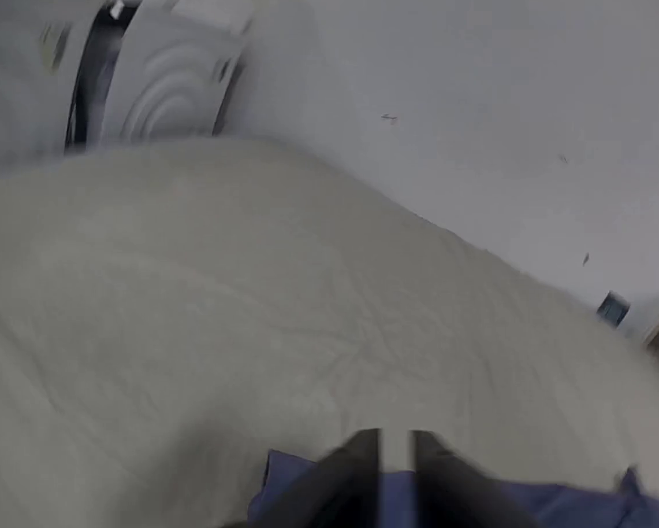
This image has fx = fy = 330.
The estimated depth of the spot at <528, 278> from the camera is 38.9 in.
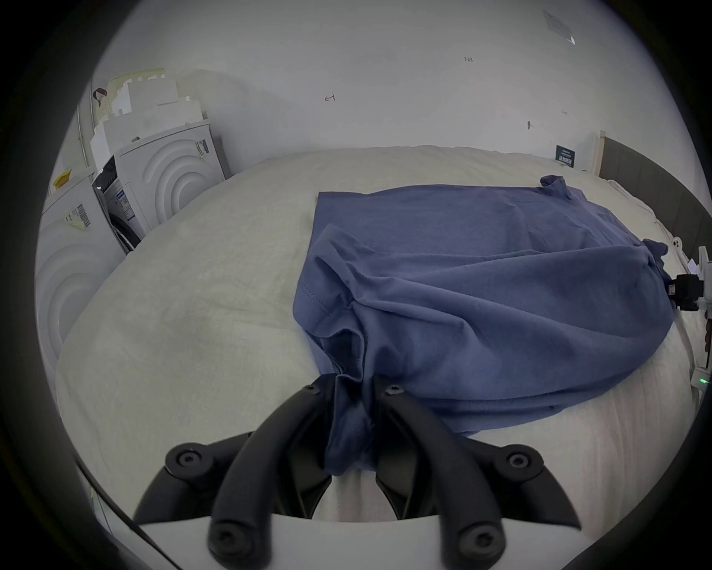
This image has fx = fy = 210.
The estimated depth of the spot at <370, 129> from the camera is 31.0 in.
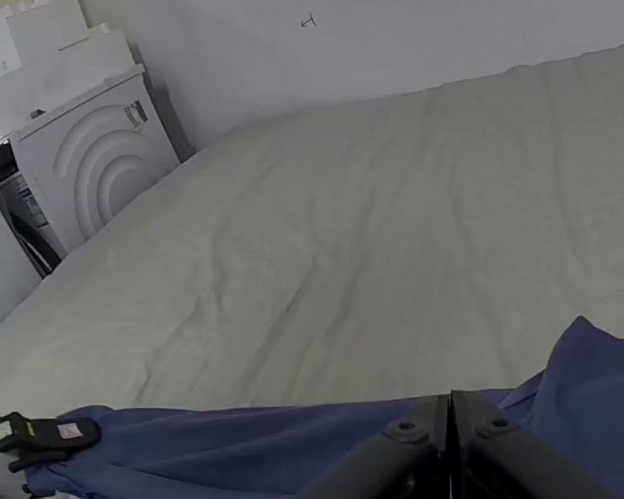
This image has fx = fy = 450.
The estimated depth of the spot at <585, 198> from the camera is 17.0 in.
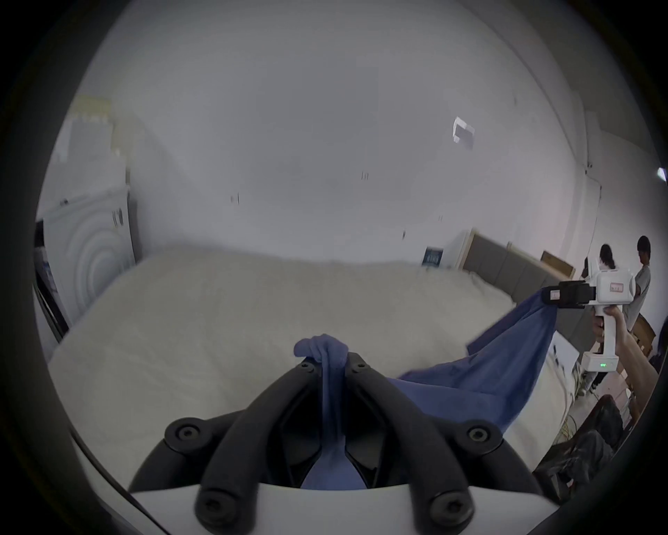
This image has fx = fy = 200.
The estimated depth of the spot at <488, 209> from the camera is 50.9 in.
